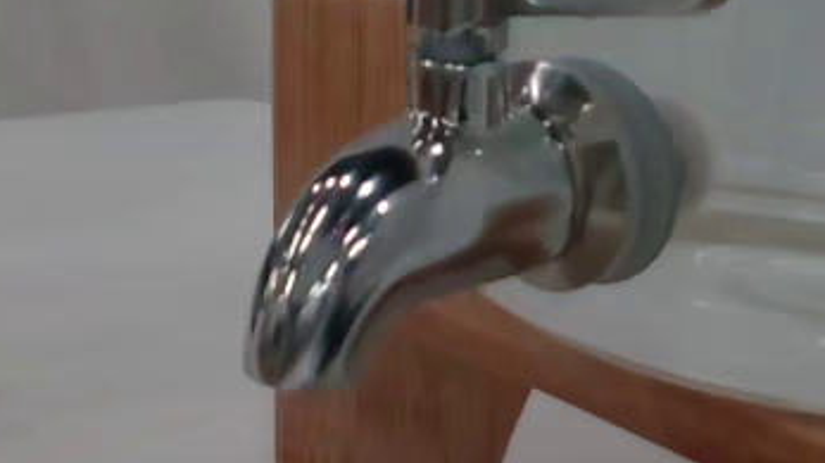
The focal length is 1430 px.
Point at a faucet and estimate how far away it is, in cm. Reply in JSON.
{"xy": [536, 169], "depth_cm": 19.4}
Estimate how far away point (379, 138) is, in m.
0.19
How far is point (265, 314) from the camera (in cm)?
18.0
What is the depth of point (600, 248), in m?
0.20
